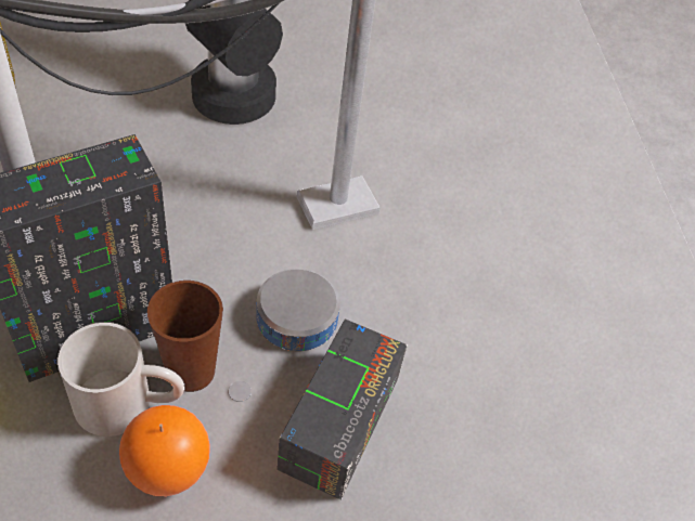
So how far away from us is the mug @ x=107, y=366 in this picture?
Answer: 80.0 centimeters.
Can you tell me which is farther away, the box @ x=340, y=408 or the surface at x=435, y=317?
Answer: The surface at x=435, y=317.
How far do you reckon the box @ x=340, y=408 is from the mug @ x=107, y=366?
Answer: 23.7 centimeters.
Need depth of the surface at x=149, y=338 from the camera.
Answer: 83.8 centimeters.
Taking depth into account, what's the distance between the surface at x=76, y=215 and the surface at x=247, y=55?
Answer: 39.0 centimeters.
